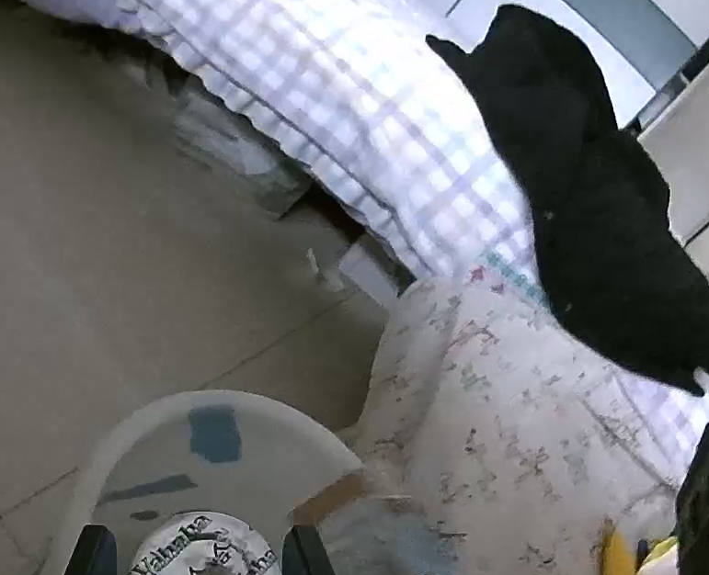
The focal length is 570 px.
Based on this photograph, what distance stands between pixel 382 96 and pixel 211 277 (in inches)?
13.85

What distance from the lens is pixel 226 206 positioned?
3.023 ft

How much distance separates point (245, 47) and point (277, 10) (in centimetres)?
6.3

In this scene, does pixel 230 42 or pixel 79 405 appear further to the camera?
pixel 230 42

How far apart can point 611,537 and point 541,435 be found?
0.101 m

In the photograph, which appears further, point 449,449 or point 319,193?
point 319,193

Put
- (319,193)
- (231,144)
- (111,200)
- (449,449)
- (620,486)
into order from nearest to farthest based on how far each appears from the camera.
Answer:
(449,449)
(620,486)
(111,200)
(231,144)
(319,193)

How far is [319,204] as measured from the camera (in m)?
1.128

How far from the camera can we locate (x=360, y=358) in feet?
2.910

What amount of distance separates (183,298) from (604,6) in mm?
2254

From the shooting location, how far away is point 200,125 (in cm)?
92.7

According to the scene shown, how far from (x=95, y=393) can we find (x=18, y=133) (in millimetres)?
460

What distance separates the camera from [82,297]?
2.003ft

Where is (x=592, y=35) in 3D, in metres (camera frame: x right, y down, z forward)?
(1.064, -1.089, 2.095)

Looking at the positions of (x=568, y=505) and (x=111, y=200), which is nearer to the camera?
(x=568, y=505)

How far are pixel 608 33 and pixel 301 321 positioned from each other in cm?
208.3

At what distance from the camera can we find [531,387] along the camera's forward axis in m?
0.467

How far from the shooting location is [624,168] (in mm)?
905

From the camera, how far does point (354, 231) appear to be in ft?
3.756

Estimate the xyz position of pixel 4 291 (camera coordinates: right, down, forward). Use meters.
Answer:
(-0.383, -0.008, 0.542)

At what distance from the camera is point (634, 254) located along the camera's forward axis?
0.553m

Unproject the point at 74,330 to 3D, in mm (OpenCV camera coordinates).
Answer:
(-309, 41, 572)

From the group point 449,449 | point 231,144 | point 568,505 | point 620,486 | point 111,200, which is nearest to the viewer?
point 449,449
